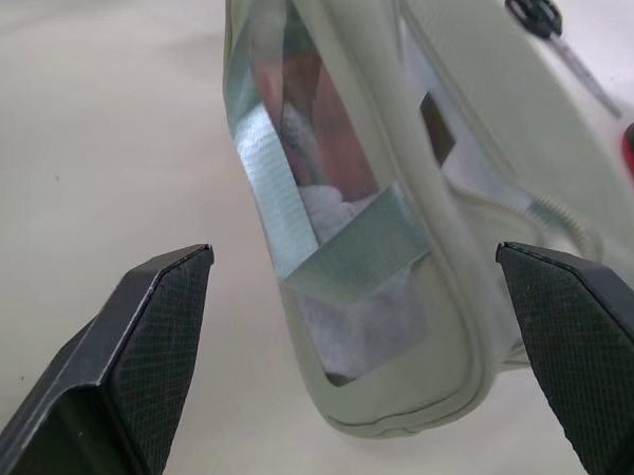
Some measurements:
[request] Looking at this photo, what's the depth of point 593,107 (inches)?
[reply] 16.1 inches
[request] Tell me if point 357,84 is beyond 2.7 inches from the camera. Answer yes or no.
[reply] yes
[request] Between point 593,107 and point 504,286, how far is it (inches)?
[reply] 15.5 inches
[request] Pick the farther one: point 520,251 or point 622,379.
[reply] point 520,251
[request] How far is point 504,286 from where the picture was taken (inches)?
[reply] 4.5 inches
